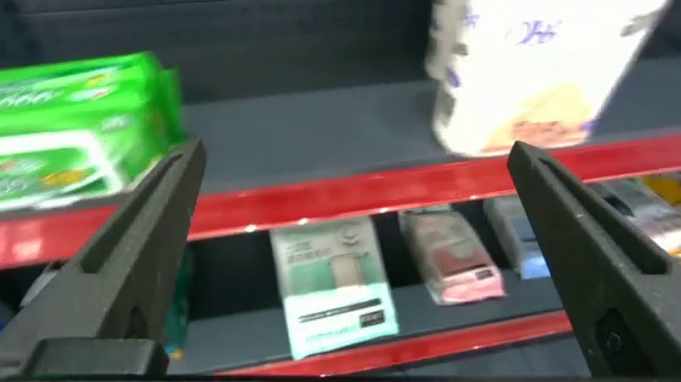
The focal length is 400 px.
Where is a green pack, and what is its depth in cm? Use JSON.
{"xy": [52, 128], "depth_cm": 26.9}
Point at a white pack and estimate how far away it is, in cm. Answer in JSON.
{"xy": [537, 45], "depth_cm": 29.4}
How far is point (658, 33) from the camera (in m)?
0.548
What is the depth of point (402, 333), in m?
0.646
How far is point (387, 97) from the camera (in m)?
0.450
